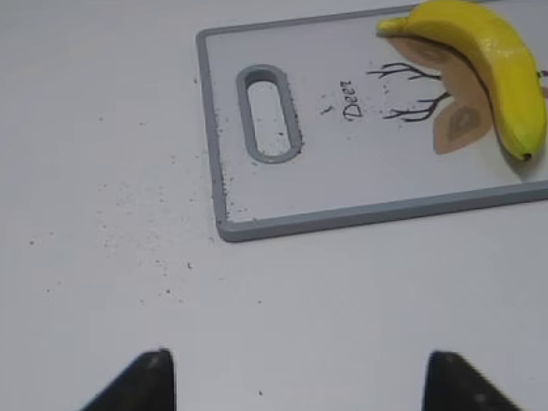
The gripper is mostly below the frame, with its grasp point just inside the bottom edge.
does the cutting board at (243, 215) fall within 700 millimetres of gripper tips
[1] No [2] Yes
[2] Yes
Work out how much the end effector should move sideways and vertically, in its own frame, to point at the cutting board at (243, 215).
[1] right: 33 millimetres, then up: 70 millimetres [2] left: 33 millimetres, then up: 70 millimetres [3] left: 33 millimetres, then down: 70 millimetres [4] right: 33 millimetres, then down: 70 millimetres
[3] left: 33 millimetres, then down: 70 millimetres
